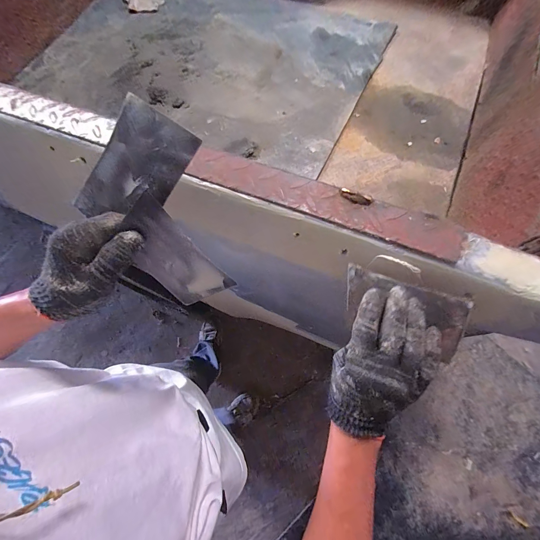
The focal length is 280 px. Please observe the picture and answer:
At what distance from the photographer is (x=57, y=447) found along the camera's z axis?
230 millimetres

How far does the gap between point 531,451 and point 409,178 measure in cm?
121.9

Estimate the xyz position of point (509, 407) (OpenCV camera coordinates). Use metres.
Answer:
(1.037, 0.597, 1.224)

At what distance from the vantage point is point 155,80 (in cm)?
101.2

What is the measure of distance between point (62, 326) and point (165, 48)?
1185 mm

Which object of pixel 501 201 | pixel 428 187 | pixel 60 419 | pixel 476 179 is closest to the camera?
pixel 60 419

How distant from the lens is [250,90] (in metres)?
1.038

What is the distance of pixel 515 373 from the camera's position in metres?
1.261

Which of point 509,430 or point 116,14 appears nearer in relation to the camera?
point 116,14

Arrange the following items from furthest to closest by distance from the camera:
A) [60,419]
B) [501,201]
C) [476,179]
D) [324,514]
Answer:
[476,179], [501,201], [324,514], [60,419]

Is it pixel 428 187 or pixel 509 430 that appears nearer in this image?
pixel 428 187

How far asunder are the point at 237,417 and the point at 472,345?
1.135m

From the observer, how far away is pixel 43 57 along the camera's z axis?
0.906 metres

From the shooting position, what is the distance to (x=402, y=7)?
1.080 meters

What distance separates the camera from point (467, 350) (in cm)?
133.6

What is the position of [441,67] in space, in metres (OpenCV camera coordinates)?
(0.613, -0.722, 1.008)

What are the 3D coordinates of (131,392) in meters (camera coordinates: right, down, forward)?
(-0.173, 0.153, 0.352)

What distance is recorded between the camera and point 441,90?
3.175 ft

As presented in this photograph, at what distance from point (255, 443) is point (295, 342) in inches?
19.05

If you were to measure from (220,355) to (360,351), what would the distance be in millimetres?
1156

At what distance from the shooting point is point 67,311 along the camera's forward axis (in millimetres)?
263

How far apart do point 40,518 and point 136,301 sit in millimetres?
1225

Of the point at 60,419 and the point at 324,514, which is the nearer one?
the point at 60,419
